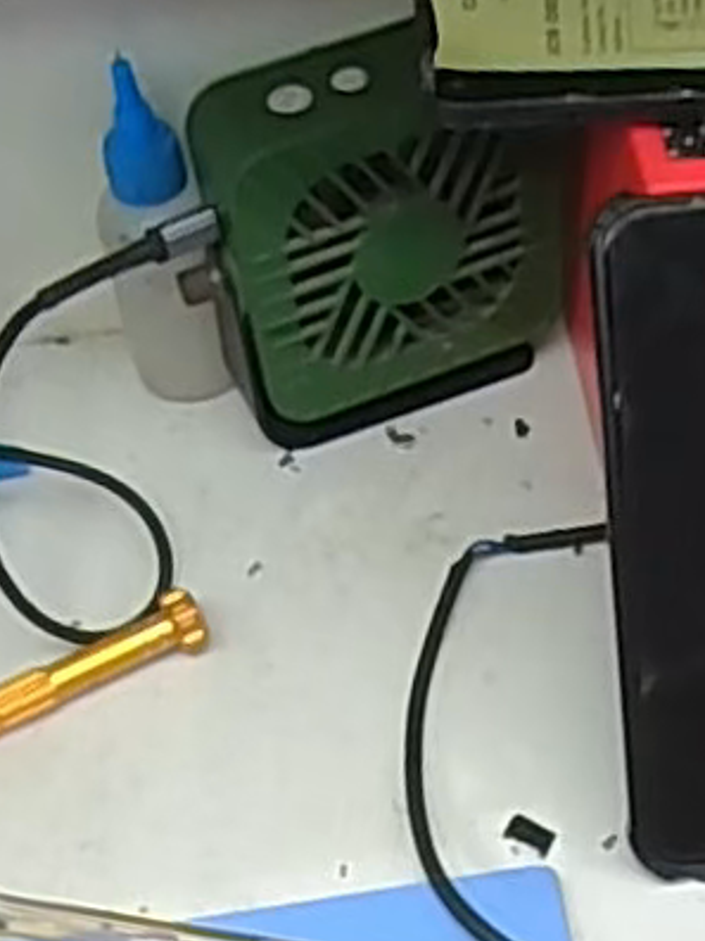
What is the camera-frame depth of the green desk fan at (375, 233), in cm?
43.9
